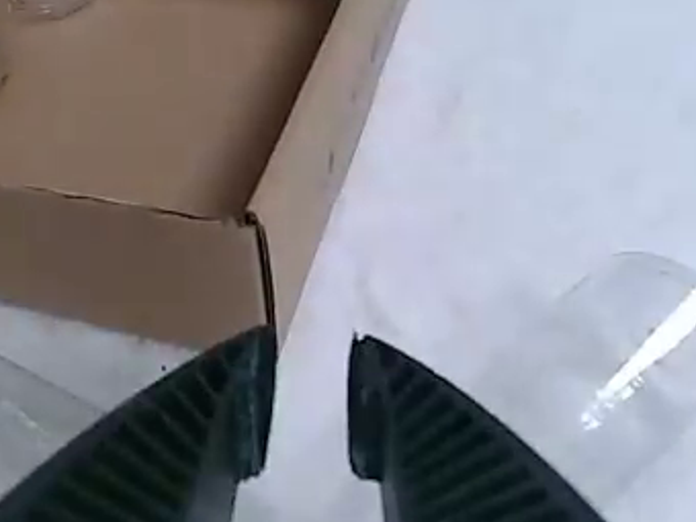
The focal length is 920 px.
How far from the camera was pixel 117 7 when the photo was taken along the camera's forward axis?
1.009 ft

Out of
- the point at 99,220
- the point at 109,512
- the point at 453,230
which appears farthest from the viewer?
the point at 453,230

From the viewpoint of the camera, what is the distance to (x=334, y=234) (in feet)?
0.829

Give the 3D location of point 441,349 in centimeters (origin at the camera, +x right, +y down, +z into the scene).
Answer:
(2.3, 2.2, 23.1)

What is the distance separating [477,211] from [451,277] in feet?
0.080

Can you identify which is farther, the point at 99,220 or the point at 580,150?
the point at 580,150

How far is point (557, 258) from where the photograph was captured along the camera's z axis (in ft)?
0.810

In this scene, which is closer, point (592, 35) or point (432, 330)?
point (432, 330)

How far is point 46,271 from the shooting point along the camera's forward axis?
0.716 ft

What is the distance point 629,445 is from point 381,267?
2.96 inches

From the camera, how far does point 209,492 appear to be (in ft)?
0.351

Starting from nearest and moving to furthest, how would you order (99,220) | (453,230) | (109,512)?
(109,512) → (99,220) → (453,230)

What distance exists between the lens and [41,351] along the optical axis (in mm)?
233

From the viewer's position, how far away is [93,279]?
8.45 inches

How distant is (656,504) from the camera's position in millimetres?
207

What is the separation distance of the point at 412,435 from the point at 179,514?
1.23 inches

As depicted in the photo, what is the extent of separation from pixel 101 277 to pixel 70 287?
0.042 feet

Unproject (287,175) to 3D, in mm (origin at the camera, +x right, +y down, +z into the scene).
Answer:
(-13, -18, 194)

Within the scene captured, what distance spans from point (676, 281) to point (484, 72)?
92 mm

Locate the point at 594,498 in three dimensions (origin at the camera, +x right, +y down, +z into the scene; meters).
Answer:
(0.054, 0.052, 0.207)

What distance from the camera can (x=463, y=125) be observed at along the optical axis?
27.7cm

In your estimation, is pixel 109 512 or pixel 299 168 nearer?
pixel 109 512
